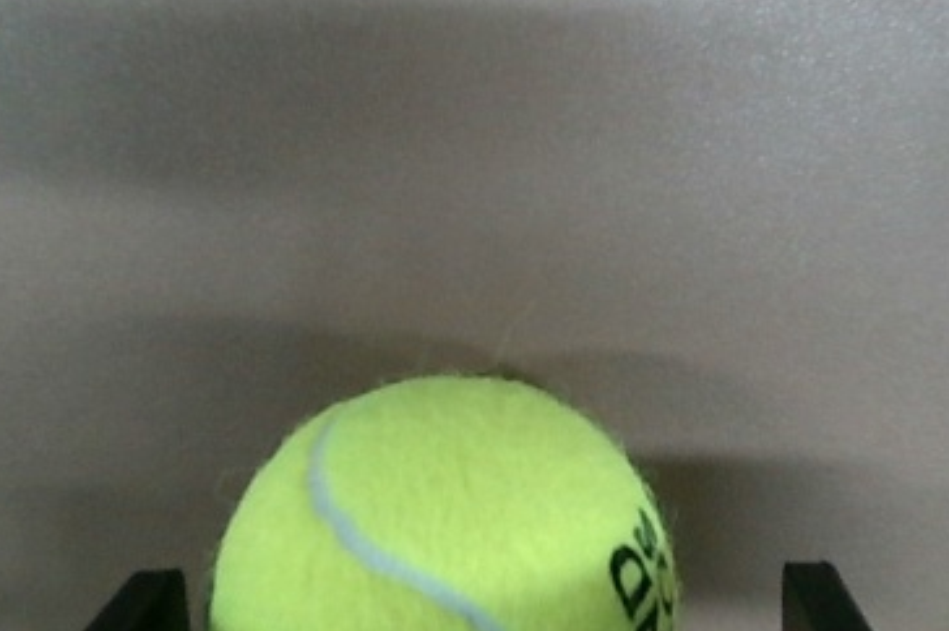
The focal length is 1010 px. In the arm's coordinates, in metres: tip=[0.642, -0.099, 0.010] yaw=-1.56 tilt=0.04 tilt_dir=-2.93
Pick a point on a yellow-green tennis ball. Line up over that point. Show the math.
Yellow-green tennis ball: pixel (439, 627)
Where the gripper would land: (486, 587)
Offset right in the picture ≈ -0.004 m
Offset up in the picture ≈ 0.019 m, after correcting for the viewing angle (in raw pixels, the point is below the landing spot)
Picture right, in the arm's axes = (cos(yaw), sin(yaw)) = (cos(-1.56), sin(-1.56)) = (0.011, -1.000)
Picture up, in the arm's axes = (-sin(yaw), cos(yaw)) = (1.000, 0.011)
Move = offset right * picture right + offset up * picture up = -0.004 * (0.011, -1.000) + 0.019 * (1.000, 0.011) = (0.019, 0.004) m
Target = tip + move = (0.642, -0.099) + (0.019, 0.004) = (0.661, -0.095) m
Distance to move = sqrt(0.019^2 + 0.004^2) = 0.019 m
Lined up already (within 0.02 m)? 0.019 < 0.02, so yes
